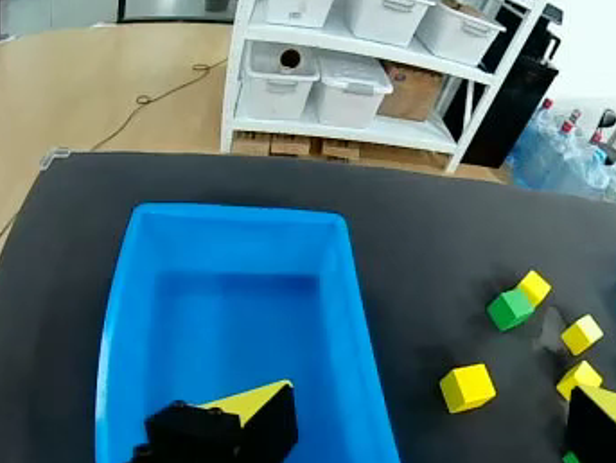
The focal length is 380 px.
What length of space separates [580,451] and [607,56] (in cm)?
287.2

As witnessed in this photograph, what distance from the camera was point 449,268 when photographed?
37.5 centimetres

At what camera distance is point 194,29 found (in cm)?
247.9

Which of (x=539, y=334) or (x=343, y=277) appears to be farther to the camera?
(x=539, y=334)

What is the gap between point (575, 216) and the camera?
50.1 centimetres

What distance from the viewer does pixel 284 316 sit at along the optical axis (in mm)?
309

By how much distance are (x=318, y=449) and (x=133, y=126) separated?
68.46 inches

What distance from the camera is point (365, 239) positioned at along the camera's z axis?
1.257ft

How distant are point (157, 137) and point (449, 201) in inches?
58.59

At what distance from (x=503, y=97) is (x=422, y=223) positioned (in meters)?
1.499

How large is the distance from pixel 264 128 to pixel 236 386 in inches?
54.99

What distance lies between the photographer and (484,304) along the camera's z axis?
34.8 centimetres

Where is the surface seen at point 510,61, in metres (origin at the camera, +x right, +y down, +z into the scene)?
(0.809, -0.752, 1.332)

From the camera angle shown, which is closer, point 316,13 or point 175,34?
point 316,13

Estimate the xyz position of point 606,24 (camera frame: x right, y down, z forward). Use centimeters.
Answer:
(179.3, -145.0, 162.8)

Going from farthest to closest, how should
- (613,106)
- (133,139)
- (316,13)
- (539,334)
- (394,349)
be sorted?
(613,106), (133,139), (316,13), (539,334), (394,349)

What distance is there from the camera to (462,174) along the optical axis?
5.851ft

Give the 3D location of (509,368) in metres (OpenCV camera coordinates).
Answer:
(0.181, 0.130, 0.298)

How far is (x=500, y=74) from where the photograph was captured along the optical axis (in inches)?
54.37

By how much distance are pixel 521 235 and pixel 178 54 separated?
235.3 cm

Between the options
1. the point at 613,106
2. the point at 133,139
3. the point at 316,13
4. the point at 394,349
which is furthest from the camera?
the point at 613,106

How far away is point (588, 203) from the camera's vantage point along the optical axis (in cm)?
54.5

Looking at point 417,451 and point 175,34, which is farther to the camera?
point 175,34
